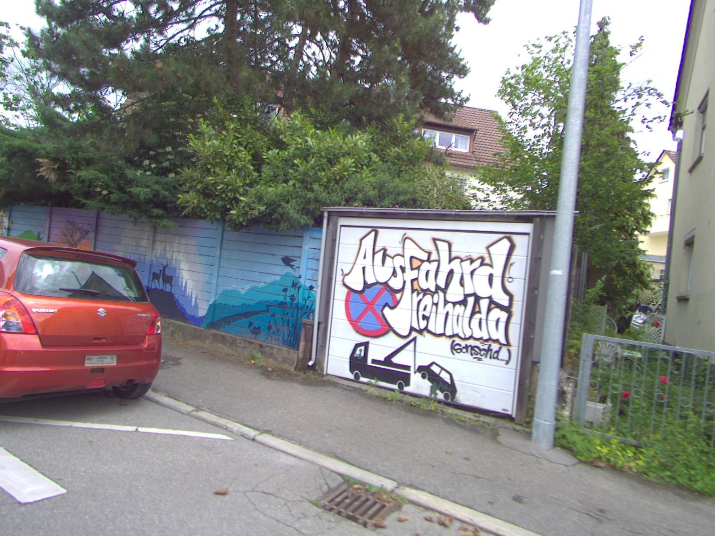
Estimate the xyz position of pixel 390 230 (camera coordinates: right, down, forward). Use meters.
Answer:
(0.46, -0.49, 6.08)

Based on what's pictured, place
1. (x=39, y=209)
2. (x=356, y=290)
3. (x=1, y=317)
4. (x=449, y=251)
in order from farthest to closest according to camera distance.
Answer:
(x=39, y=209)
(x=356, y=290)
(x=449, y=251)
(x=1, y=317)

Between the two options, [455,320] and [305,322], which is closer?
[455,320]

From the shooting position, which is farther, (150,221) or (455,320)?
(150,221)

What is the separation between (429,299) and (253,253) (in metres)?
3.03

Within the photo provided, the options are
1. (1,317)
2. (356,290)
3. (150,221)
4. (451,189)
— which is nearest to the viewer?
(1,317)

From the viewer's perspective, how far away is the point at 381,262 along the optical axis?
6.17 meters

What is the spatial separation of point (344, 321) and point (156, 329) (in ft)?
8.67

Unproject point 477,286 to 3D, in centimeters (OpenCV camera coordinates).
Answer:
(151, 22, 558)

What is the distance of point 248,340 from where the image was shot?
22.9ft

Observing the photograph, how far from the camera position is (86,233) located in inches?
366

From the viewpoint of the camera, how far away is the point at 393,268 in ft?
19.8

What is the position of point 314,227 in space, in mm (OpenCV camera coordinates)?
(-630, -576, 6577)

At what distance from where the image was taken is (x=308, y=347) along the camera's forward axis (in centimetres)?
640

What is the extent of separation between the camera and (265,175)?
6756 millimetres

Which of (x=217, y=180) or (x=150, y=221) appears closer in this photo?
(x=217, y=180)

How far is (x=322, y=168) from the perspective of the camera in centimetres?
663

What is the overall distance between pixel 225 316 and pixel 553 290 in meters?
5.07

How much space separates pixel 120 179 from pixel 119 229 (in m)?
1.92

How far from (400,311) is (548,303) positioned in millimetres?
1862

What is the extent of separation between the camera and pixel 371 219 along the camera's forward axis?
6567 mm

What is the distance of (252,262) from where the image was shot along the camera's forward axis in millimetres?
7161

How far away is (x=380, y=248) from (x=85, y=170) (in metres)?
5.02
